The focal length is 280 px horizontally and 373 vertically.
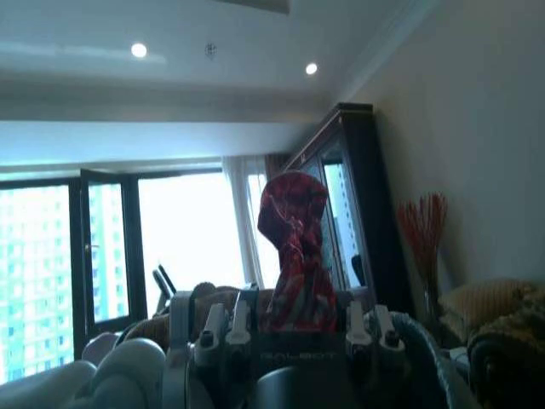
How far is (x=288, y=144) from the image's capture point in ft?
12.630

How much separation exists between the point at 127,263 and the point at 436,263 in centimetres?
333.8

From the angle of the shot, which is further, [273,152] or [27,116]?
[273,152]

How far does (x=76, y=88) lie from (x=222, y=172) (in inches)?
75.76

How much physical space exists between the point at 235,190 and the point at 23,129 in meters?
2.261

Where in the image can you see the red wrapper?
(294,256)

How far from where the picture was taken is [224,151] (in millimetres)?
3575

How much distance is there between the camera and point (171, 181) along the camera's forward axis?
3.840 m

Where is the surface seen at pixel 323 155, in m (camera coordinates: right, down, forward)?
(0.498, -0.420, 2.910)

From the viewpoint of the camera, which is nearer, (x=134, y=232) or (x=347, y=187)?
(x=347, y=187)

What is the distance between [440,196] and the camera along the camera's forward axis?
7.244ft

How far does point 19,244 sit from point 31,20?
210.2 centimetres

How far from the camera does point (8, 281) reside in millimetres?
2915

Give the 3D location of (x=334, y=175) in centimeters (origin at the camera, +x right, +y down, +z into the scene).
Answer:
(58.9, -25.5, 278.9)

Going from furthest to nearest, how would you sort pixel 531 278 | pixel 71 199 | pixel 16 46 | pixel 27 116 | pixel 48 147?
pixel 71 199, pixel 48 147, pixel 27 116, pixel 16 46, pixel 531 278

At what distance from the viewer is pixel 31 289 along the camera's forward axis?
2.977 metres

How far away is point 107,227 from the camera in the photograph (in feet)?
11.073

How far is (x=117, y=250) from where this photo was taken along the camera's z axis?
3363mm
